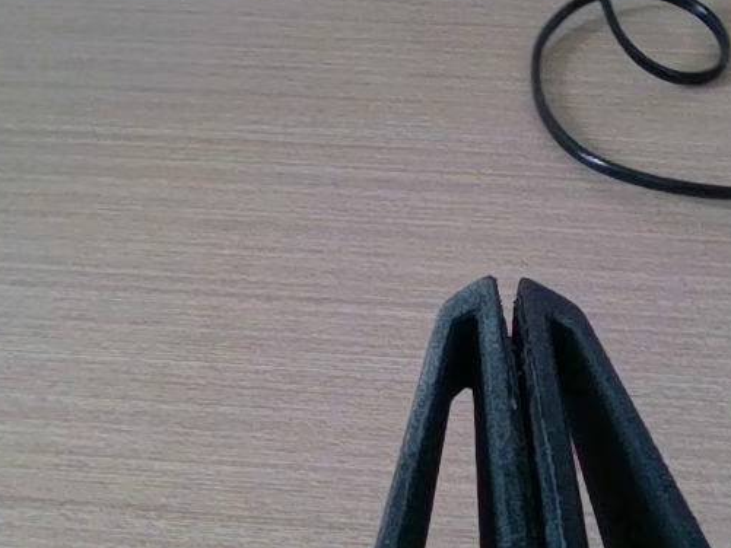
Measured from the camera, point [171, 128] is 342 mm away.
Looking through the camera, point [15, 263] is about 298 mm away.
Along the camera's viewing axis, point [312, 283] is 281 mm out.
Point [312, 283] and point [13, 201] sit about 111 mm from each other.
